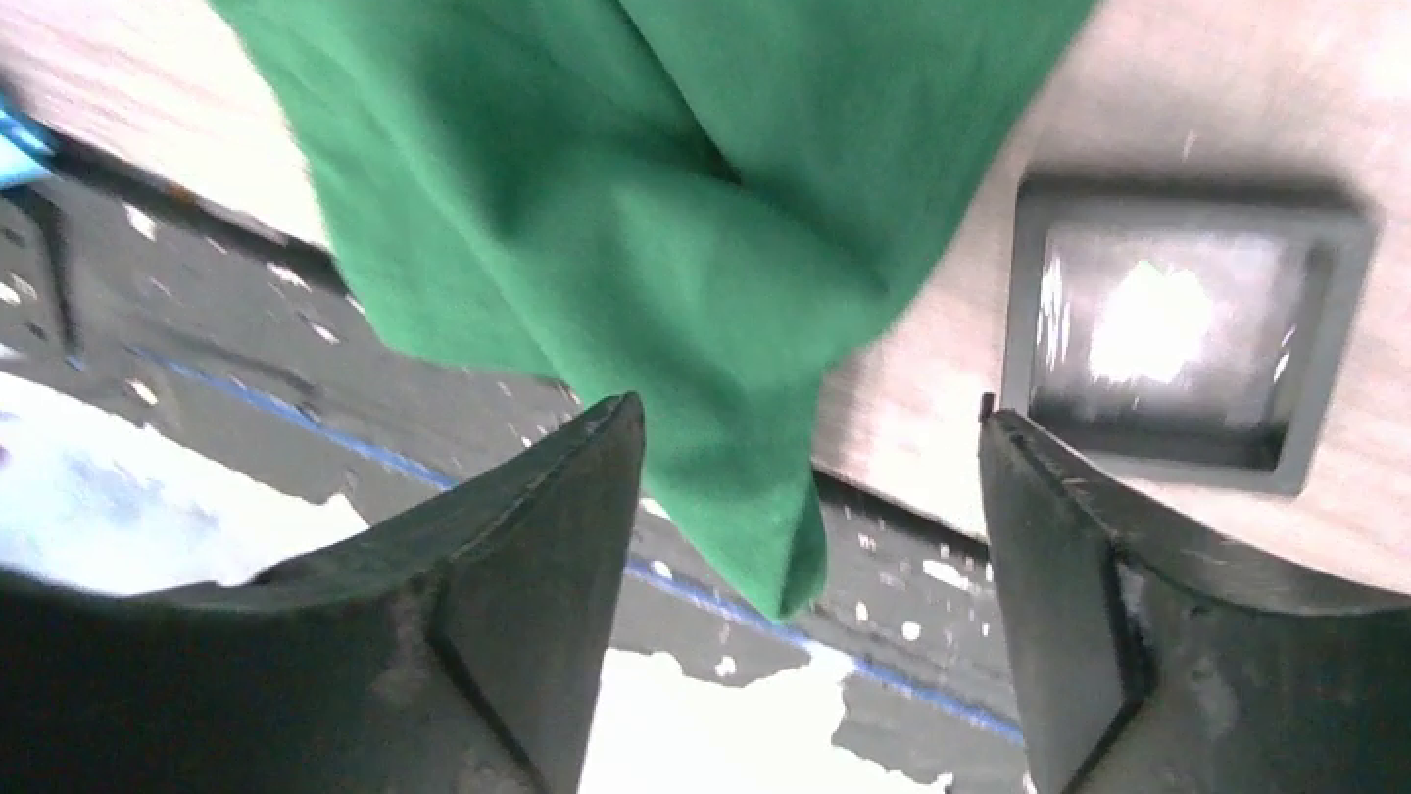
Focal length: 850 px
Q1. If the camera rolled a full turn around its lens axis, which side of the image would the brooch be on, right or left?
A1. right

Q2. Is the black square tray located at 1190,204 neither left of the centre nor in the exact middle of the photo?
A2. yes

